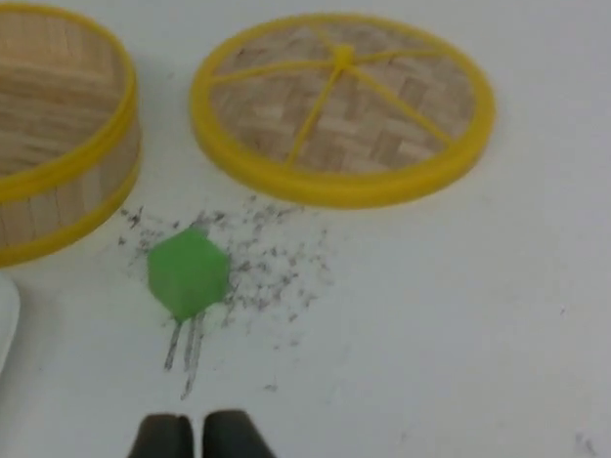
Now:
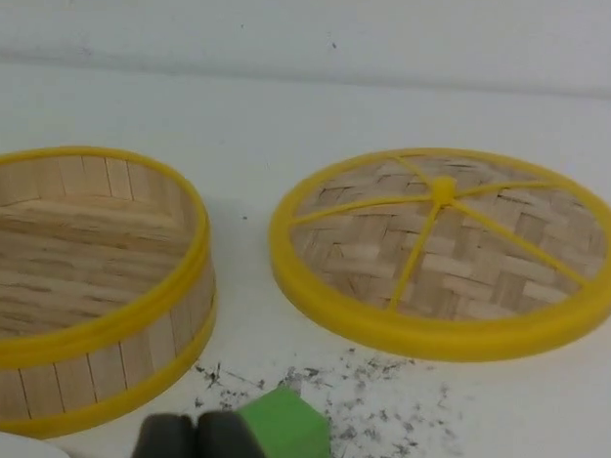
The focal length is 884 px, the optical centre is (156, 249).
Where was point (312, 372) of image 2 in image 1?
[219, 216]
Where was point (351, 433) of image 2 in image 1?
[246, 266]
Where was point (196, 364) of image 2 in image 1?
[122, 208]
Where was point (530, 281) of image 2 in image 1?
[405, 141]
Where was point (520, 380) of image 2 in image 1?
[388, 224]
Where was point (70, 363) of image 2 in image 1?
[12, 206]
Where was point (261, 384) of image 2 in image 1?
[176, 225]
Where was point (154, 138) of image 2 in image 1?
out of view
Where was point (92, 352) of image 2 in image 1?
[31, 196]
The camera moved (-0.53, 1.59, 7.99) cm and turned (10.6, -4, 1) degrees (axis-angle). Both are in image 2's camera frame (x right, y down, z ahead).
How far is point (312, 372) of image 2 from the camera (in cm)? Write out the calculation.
Same point in image 1: (219, 216)
Lens distortion: small
With the camera's turn undone = (219, 216) rotated by (-10.6, 4, -1) degrees = (283, 379)
Parallax in x = 283 - 312 = -29 px
Pixels from centre = 283 - 156 = 127 px
Depth = (focal length * move right - pixels from centre * move ahead) / parallax = (884 * (-0.53) - 127 * 7.99) / (-29) = (-468.52 - 1014.73) / (-29) = -1483.25 / (-29) = 51.1 cm
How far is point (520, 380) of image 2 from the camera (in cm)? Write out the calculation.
Same point in image 1: (388, 224)
Lens distortion: small
With the camera's turn undone = (388, 224) rotated by (-10.6, 4, -1) degrees = (460, 385)
Parallax in x = 460 - 520 = -60 px
Pixels from centre = 460 - 156 = 304 px
Depth = (focal length * move right - pixels from centre * move ahead) / parallax = (884 * (-0.53) - 304 * 7.99) / (-60) = (-468.52 - 2428.96) / (-60) = -2897.48 / (-60) = 48.3 cm
